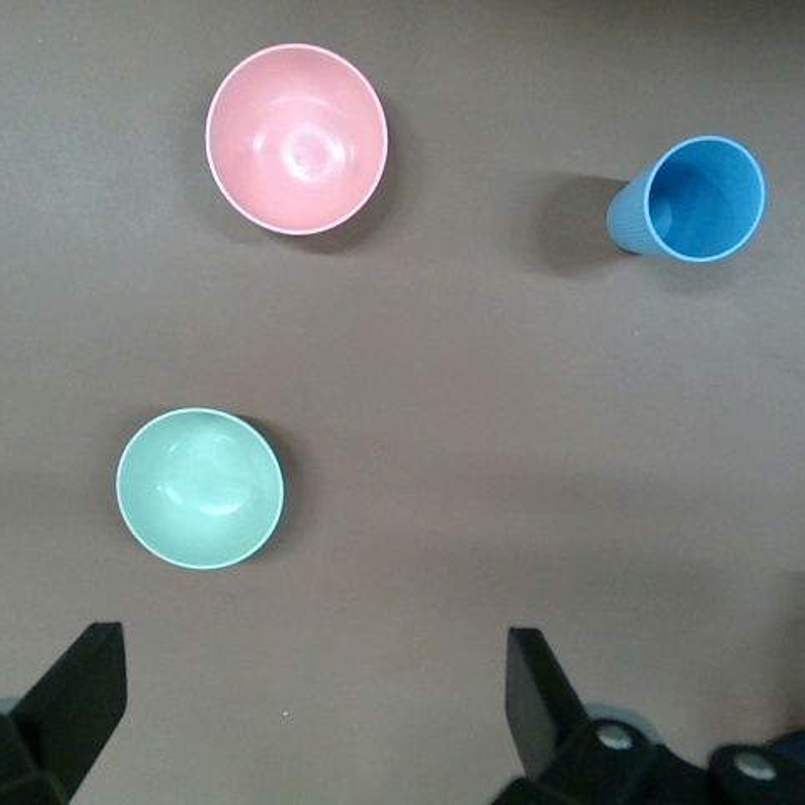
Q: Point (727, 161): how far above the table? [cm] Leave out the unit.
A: 9
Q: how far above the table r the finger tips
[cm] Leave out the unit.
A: 41
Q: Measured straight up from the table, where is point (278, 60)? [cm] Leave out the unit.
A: 4
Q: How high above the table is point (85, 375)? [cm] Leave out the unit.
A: 0
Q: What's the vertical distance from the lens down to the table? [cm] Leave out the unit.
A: 56
